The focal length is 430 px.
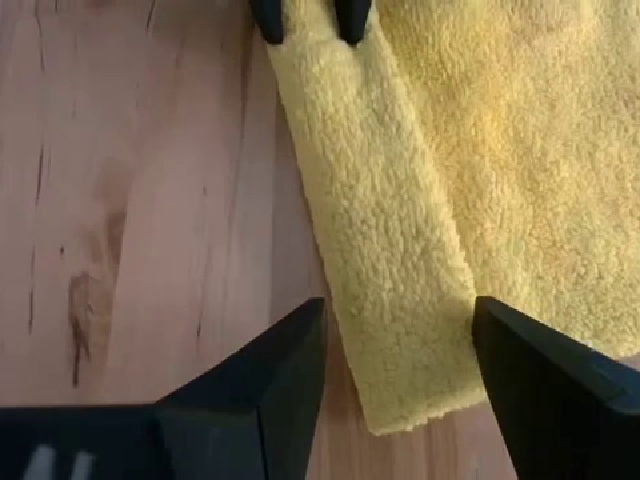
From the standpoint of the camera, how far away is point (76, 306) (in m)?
0.13

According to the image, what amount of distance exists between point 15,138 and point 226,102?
0.07m

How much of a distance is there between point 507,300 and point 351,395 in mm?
56

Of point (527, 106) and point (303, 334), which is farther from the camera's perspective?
point (527, 106)

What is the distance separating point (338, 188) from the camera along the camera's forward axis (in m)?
0.13

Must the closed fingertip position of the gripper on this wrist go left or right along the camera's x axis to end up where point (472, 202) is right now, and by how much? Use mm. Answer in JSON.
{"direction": "right", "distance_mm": 30}

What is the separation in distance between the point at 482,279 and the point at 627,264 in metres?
0.05

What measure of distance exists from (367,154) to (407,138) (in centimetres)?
1.4

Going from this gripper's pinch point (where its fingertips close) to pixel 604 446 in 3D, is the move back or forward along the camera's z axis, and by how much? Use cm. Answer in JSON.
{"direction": "back", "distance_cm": 5.3}

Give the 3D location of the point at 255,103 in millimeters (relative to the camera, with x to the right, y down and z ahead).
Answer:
(-22, -48, 155)

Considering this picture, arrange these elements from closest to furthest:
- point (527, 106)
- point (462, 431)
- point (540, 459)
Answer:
point (540, 459) < point (462, 431) < point (527, 106)

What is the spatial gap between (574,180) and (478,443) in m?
0.09

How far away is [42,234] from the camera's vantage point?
0.14 meters

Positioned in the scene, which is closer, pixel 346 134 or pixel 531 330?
pixel 531 330

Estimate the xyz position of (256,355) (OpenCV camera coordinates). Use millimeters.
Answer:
(-11, 20, 75)

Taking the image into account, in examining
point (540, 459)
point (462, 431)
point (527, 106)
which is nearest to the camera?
point (540, 459)

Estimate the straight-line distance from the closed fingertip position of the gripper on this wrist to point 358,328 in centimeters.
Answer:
1.7

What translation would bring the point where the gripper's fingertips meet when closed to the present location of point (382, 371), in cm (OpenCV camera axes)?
(-0.4, 1.7, 0.8)

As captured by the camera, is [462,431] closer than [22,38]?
Yes

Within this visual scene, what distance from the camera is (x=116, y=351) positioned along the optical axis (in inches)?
5.02

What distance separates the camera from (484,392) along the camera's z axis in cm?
11.3

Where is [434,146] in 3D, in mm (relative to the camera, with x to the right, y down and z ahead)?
(39, -32, 145)

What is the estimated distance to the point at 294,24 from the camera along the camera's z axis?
0.15 meters

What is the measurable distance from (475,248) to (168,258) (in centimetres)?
9.6

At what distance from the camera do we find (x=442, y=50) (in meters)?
0.15

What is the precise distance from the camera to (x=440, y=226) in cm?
12.4

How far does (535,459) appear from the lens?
0.07 m
